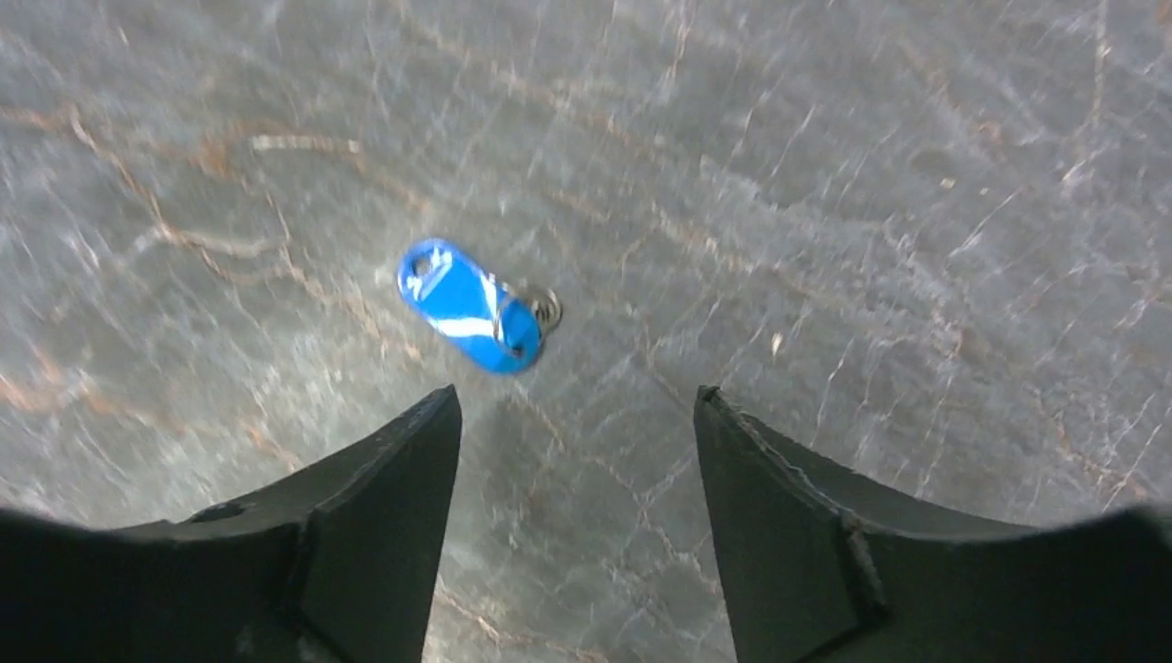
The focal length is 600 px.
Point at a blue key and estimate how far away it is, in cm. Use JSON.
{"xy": [489, 316], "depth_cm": 17.3}
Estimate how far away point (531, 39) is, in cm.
18.6
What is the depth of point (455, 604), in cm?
17.1
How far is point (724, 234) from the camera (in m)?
0.18
